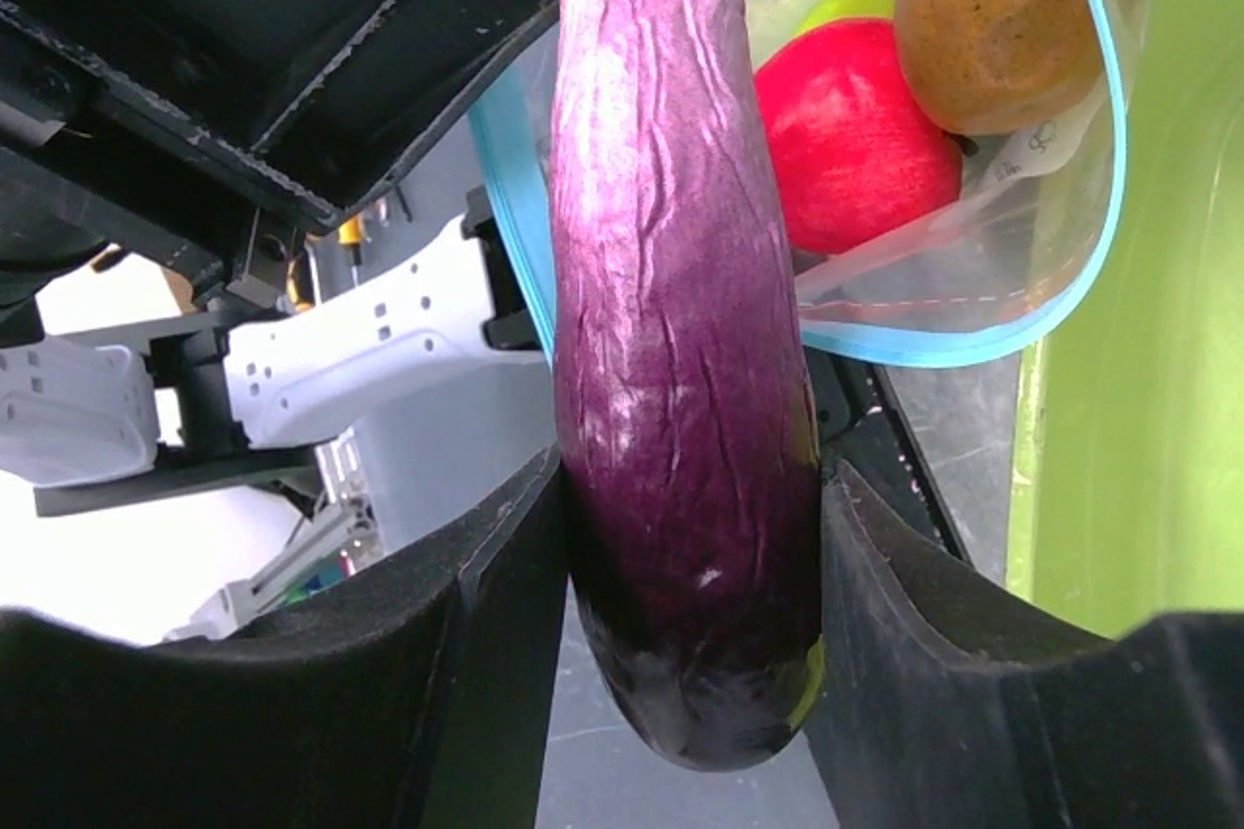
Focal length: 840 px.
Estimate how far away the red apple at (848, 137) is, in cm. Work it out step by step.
Physical span: about 6.5 cm
Edges: (802, 36), (890, 228)
Apparent span = sqrt((890 - 802)^2 + (228 - 36)^2) = 211 px
Distance = focal length * physical span / apparent span = 840 * 6.5 / 211 = 25.9 cm
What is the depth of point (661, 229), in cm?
12.2
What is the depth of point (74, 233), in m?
0.172
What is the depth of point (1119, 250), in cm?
27.7
